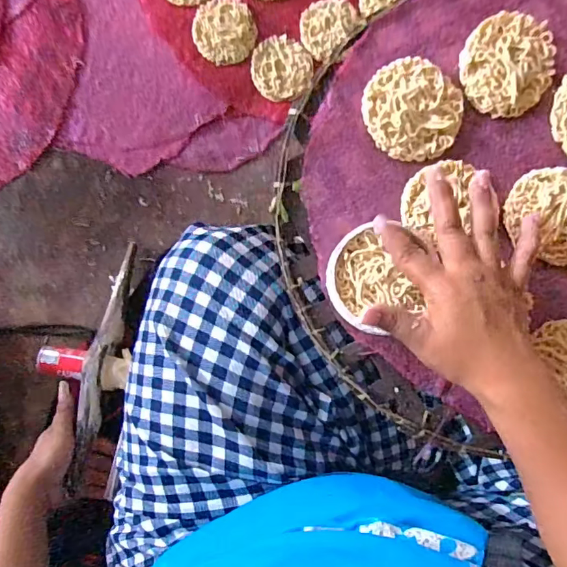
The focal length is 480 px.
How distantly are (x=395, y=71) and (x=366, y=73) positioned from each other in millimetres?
22

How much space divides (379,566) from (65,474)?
342 mm

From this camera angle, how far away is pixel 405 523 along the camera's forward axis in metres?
0.329

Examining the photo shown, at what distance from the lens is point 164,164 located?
621 mm

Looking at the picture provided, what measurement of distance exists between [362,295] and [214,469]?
0.613ft

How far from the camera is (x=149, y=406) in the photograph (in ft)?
1.294

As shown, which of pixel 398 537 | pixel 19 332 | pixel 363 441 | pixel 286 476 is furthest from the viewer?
pixel 19 332

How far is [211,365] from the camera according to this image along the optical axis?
0.384 meters

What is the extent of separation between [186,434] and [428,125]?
1.033 ft

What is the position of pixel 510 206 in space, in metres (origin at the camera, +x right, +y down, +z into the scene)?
(0.181, -0.055, 0.414)

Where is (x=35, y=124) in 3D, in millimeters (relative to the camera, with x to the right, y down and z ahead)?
(-303, -182, 615)

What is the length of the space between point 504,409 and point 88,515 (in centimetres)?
43.1

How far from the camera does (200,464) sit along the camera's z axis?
0.377 m

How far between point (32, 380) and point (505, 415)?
538 millimetres

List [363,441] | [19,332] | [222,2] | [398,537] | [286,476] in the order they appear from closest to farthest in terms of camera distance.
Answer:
[398,537] < [286,476] < [363,441] < [19,332] < [222,2]

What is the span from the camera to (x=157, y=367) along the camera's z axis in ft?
1.307

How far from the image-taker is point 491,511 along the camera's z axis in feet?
1.429

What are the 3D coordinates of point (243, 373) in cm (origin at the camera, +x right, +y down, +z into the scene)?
(-3.4, 7.8, 38.5)

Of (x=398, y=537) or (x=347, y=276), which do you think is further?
(x=347, y=276)

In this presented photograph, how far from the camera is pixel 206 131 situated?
633 millimetres

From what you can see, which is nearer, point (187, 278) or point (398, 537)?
point (398, 537)

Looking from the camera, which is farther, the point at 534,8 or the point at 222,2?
the point at 222,2

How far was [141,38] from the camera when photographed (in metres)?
0.643
